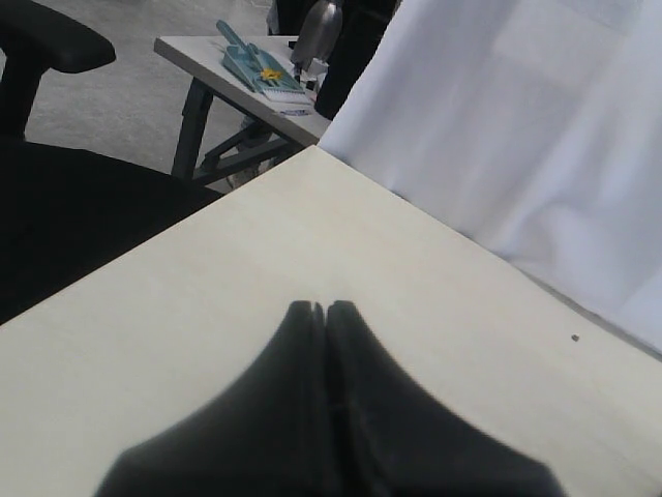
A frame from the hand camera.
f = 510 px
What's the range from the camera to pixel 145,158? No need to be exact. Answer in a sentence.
The camera is 1.76 metres from pixel 145,158.
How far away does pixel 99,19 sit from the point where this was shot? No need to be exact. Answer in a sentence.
Its depth is about 2.63 metres.
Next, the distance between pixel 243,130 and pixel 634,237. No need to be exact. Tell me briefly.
Somewhere around 0.76 metres.
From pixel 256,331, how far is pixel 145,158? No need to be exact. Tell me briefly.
About 1.51 metres apart.
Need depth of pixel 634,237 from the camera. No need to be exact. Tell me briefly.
Looks like 0.62 metres.
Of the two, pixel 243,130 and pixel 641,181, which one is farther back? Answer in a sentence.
Pixel 243,130 is more distant.
